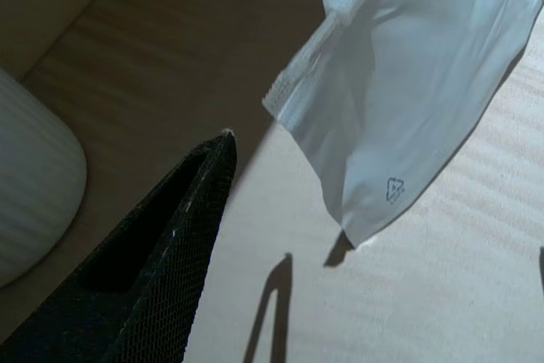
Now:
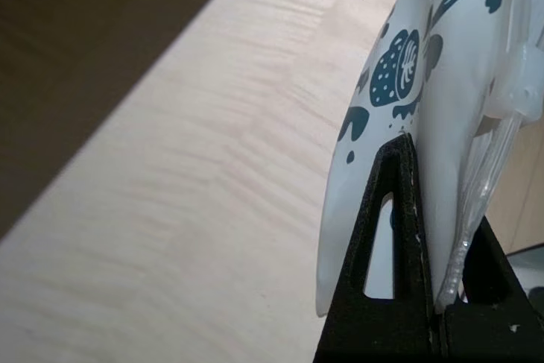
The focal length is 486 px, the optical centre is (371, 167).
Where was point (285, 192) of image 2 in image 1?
[541, 214]
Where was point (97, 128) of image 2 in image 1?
[257, 150]
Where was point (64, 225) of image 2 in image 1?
[240, 290]
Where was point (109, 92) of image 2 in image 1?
[263, 102]
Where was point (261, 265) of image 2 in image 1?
[537, 331]
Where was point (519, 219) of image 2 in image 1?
out of view
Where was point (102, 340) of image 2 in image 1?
out of view
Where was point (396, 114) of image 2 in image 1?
out of view
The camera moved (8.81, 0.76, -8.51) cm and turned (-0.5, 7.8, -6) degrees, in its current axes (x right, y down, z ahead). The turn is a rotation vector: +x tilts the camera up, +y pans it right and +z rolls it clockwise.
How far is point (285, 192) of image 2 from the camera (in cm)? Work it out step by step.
Same point in image 1: (541, 214)
Lens distortion: small
Without the rotation = (541, 214) rotated by (0.5, -7.8, 6) degrees = (464, 222)
Shift in x = 464 - 285 = 179 px
Pixels from centre = 464 - 371 = 93 px
Depth = (focal length * move right - pixels from centre * move ahead) / shift = (486 * 8.81 - 93 * (-8.51)) / 179 = (4281.66 - (-791.43)) / 179 = 5073.09 / 179 = 28.3 cm
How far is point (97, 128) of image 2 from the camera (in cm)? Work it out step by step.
Same point in image 1: (257, 150)
Lens distortion: small
Without the rotation = (257, 150) rotated by (0.5, -7.8, 6) degrees = (187, 129)
Shift in x = 187 - 97 = 90 px
Pixels from centre = 187 - 371 = -184 px
Depth = (focal length * move right - pixels from centre * move ahead) / shift = (486 * 8.81 - (-184) * (-8.51)) / 90 = (4281.66 - 1565.84) / 90 = 2715.82 / 90 = 30.2 cm
